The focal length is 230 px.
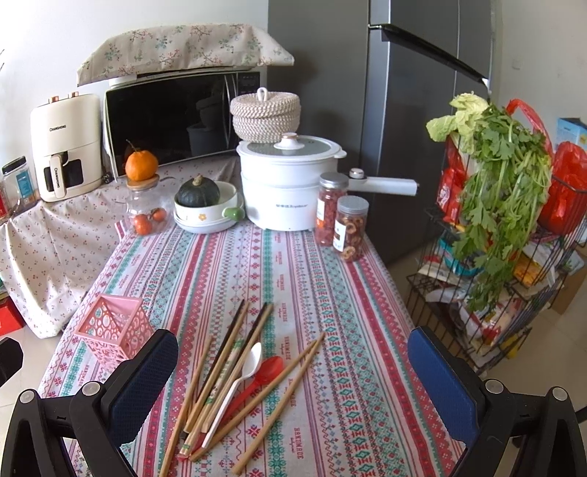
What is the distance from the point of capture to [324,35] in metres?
0.653

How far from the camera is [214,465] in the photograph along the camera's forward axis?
0.701 ft

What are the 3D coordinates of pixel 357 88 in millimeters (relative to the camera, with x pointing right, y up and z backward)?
(173, 440, -649)

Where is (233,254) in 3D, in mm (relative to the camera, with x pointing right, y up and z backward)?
(-126, -16, -548)

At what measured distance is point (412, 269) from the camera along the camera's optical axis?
97.6cm

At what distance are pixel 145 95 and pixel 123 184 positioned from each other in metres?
0.265

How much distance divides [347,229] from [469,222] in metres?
0.239

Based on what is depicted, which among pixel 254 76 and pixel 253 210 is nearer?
pixel 253 210

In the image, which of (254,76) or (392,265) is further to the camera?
(392,265)

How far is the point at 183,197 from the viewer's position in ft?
1.866

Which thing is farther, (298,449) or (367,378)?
(367,378)

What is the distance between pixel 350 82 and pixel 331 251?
1.614 feet

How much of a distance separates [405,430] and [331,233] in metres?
0.397

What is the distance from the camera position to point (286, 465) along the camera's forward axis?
0.220 meters

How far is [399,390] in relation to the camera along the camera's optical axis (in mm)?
295

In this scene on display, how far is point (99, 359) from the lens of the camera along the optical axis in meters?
0.264

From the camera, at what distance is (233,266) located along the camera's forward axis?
20.29 inches
